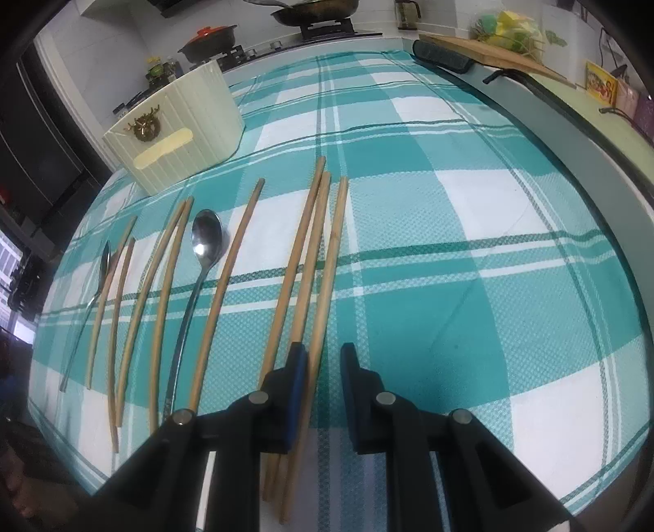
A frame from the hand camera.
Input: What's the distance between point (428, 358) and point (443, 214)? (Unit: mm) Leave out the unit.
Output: 99
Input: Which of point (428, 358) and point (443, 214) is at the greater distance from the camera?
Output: point (443, 214)
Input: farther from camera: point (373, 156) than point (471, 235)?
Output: Yes.
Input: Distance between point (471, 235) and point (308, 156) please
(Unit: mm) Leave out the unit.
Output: 165
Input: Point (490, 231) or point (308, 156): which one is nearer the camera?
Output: point (490, 231)
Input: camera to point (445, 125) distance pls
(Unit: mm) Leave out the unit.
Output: 211
